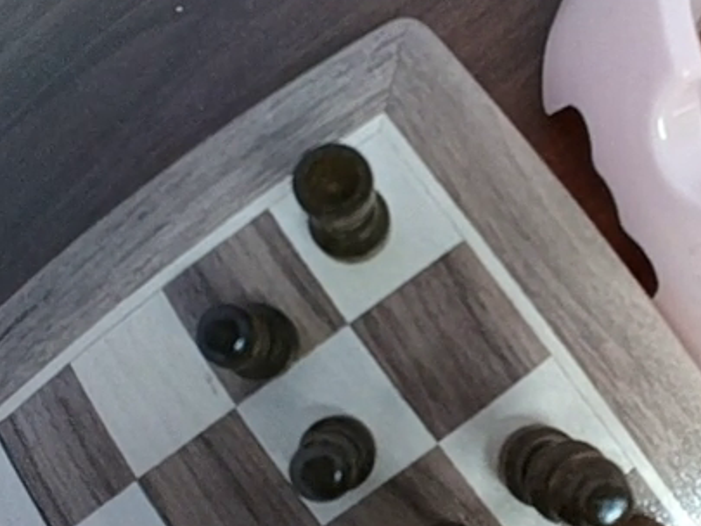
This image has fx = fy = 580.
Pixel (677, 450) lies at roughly 107 millimeters from the camera.
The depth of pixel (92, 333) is 126 millimeters.
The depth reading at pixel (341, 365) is 118 millimeters.
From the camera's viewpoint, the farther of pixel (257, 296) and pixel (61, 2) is pixel (61, 2).
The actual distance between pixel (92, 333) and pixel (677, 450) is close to 133 millimeters.
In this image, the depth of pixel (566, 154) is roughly 146 millimeters.
